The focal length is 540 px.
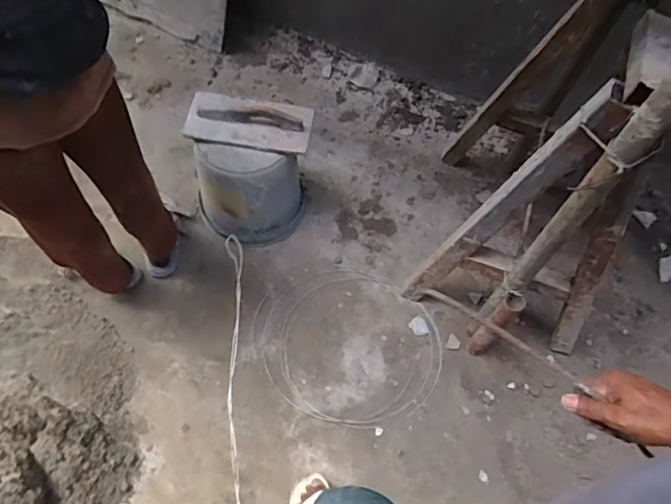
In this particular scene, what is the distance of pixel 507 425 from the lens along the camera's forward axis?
54.32 inches

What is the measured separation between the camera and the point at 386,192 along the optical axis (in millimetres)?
1714

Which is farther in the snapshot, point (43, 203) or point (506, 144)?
point (506, 144)

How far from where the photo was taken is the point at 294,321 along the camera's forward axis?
147.0 centimetres

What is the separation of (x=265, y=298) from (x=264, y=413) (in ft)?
1.031

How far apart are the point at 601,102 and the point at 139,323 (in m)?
1.179

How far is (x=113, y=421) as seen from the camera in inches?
50.81

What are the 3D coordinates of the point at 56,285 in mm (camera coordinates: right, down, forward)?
(-758, 92, 1456)

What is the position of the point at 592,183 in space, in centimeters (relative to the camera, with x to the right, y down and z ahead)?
(44.6, -12.0, 92.8)

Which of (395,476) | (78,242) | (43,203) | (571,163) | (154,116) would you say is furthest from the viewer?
(154,116)

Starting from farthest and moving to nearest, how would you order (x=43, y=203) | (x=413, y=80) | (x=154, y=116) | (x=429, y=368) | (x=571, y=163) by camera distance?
(x=413, y=80) → (x=154, y=116) → (x=429, y=368) → (x=43, y=203) → (x=571, y=163)

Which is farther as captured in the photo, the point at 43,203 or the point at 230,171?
the point at 230,171

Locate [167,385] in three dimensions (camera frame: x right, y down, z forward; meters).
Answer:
(-0.425, 0.339, 1.358)

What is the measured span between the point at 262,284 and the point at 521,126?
0.909 m

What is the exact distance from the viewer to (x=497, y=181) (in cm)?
186.6

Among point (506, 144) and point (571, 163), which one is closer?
point (571, 163)

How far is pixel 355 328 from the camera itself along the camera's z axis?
4.815ft

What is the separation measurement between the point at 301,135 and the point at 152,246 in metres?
0.499

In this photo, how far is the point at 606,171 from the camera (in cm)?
89.2

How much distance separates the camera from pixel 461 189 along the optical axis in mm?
1769

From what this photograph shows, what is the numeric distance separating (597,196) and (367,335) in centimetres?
72.2

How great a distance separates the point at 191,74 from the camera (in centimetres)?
192.9

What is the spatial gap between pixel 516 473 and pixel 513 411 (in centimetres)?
16.0
